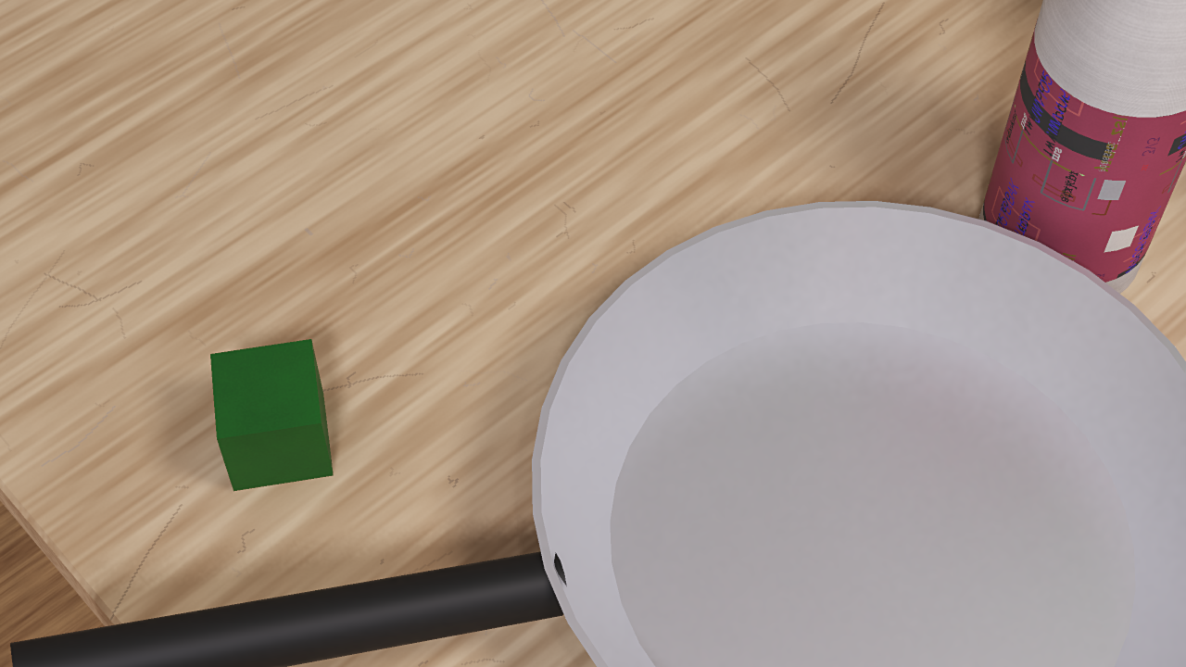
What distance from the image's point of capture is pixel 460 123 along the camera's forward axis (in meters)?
0.746

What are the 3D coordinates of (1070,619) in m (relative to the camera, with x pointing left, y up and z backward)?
(-0.165, -0.099, -0.612)

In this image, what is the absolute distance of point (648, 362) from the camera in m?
0.654

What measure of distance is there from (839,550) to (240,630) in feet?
0.698

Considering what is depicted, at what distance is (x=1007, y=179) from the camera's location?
665mm

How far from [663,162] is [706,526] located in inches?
6.83

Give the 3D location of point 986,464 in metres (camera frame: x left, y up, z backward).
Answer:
(-0.144, -0.048, -0.647)

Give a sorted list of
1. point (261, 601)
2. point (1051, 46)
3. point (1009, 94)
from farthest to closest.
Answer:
point (1009, 94) → point (1051, 46) → point (261, 601)

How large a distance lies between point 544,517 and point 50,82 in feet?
1.056

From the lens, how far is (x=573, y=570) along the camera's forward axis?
590 millimetres

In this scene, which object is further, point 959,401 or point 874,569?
point 959,401

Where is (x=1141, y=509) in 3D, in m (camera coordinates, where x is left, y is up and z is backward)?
(-0.195, -0.063, -0.630)

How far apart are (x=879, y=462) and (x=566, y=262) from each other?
0.149 meters

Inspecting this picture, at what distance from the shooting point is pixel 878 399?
663 millimetres

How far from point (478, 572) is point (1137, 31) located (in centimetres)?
27.8

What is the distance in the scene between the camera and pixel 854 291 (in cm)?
67.8

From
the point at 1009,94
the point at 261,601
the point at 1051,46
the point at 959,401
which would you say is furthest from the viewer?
the point at 1009,94

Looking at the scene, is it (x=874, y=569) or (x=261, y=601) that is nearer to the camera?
(x=261, y=601)

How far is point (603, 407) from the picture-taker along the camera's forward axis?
2.094 ft

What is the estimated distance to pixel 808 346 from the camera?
677mm

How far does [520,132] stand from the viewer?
29.26 inches

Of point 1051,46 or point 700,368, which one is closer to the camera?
point 1051,46

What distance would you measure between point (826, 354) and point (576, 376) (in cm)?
10.7
